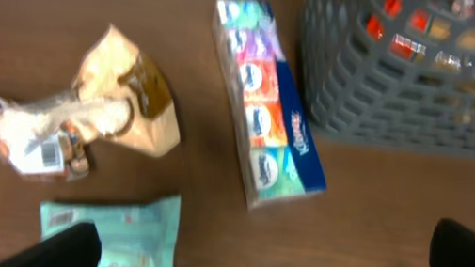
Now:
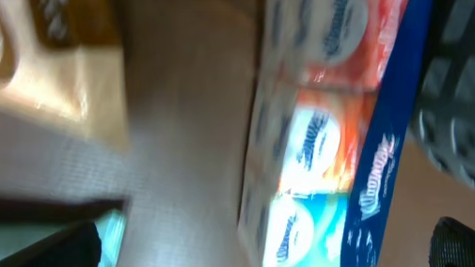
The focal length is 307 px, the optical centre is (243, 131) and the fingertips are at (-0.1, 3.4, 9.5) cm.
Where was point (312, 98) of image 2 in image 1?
[250, 103]
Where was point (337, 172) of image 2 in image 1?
[277, 134]
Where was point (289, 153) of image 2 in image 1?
[250, 129]
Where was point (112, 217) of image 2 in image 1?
[170, 199]
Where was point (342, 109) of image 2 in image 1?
[266, 106]
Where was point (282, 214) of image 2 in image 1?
[256, 157]
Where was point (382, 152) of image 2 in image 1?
[294, 120]
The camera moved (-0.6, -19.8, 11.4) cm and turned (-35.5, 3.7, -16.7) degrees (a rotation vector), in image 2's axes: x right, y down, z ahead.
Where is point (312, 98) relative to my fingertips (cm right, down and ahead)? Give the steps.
Same point in image 1: (250, 103)
Lens distortion: small
With the camera's turn undone = (250, 103) rotated by (35.5, -3.7, 16.7) degrees = (273, -128)
Parallax in y = -128 - 98 = -226 px
Pixels from centre = -128 - 131 = -259 px
Depth = (focal length * move down - pixels from centre * move ahead) / parallax = (307 * (-19.8) - (-259) * 11.4) / (-226) = (-6078.6 - (-2952.6)) / (-226) = -3126 / (-226) = 13.8 cm
Right of the camera = (x - centre x) * depth / focal length = (312 - 243) * 13.8 / 307 = 3.1 cm
Down from the camera = (y - centre y) * depth / focal length = (98 - 131) * 13.8 / 307 = -1.5 cm
From the fingertips = (right, down, depth) - fingertips = (3.1, -1.5, 13.8) - (-0.1, 3.4, 9.5) = (3.2, -4.9, 4.3) cm
Would the fingertips close on that exact spot? no
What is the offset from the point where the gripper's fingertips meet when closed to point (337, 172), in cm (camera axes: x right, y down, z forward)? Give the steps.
Same point in image 1: (277, 134)
Lens distortion: small
With the camera's turn undone = (277, 134) rotated by (35.5, -3.7, 16.7) degrees = (291, -70)
Parallax in y = -70 - 172 = -242 px
Pixels from centre = -70 - 131 = -201 px
Depth = (focal length * move down - pixels from centre * move ahead) / parallax = (307 * (-19.8) - (-201) * 11.4) / (-242) = (-6078.6 - (-2291.4)) / (-242) = -3787.2 / (-242) = 15.6 cm
Right of the camera = (x - centre x) * depth / focal length = (337 - 243) * 15.6 / 307 = 4.8 cm
Down from the camera = (y - centre y) * depth / focal length = (172 - 131) * 15.6 / 307 = 2.1 cm
From the fingertips = (right, down, depth) - fingertips = (4.8, 2.1, 15.6) - (-0.1, 3.4, 9.5) = (4.9, -1.3, 6.1) cm
Would the fingertips close on that exact spot? no
